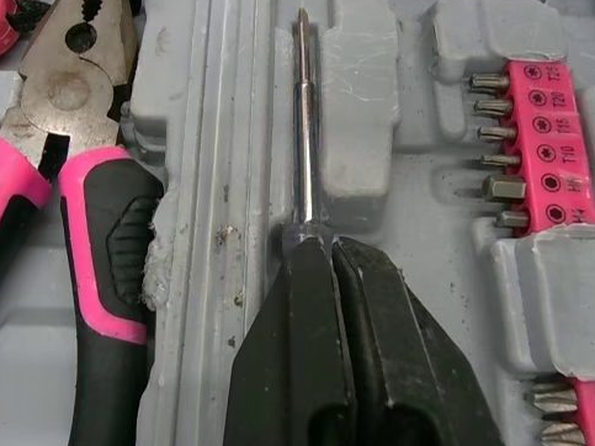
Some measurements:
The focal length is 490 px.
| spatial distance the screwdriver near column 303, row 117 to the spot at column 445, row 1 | 5.2cm |
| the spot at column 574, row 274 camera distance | 10.3cm |
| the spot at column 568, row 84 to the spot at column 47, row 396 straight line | 14.0cm |
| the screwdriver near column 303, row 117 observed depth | 11.4cm |
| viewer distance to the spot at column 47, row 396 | 9.9cm |
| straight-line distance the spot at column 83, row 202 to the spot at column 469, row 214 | 8.9cm |
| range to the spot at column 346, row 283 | 8.4cm |
